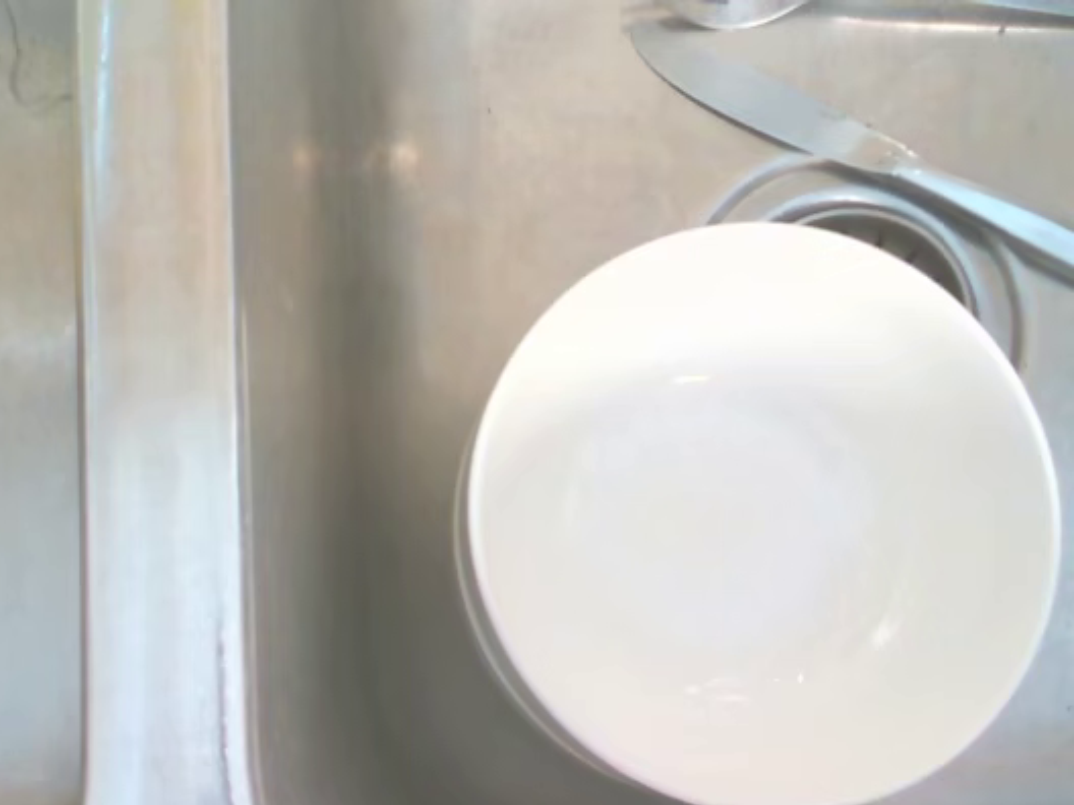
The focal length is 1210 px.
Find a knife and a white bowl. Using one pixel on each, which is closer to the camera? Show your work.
Knife: pixel (745, 96), depth ~ 44.5 cm
White bowl: pixel (763, 513), depth ~ 35.0 cm
Compare the depths: 35.0 < 44.5
Closer to the camera: white bowl
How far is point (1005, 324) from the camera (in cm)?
44.1
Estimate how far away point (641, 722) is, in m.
0.335
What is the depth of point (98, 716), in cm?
24.0
